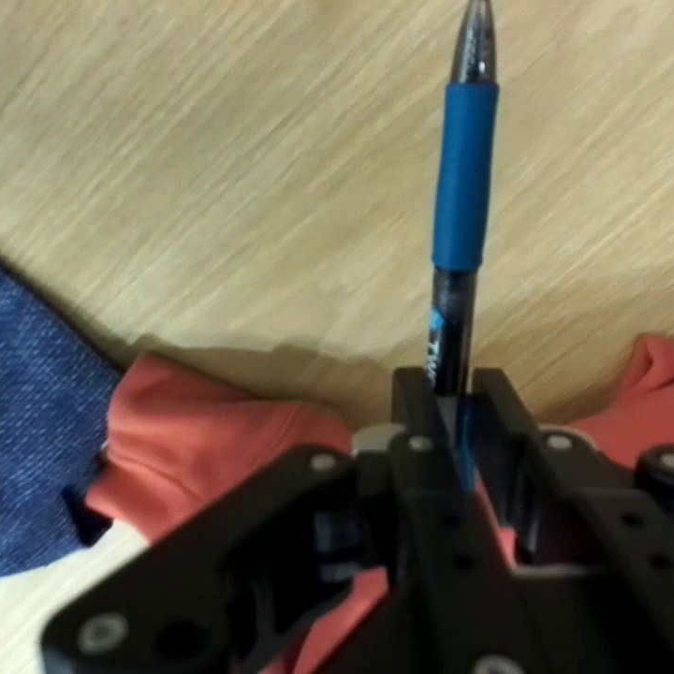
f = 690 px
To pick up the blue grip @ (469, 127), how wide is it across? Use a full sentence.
To grasp the blue grip @ (469, 127), the gripper must open about 1.1 centimetres.
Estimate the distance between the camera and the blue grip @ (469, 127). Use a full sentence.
The blue grip @ (469, 127) lies at roughly 14.4 centimetres from the camera.
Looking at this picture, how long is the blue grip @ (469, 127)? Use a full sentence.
In the real world, the longest dimension of the blue grip @ (469, 127) is about 3.9 centimetres.
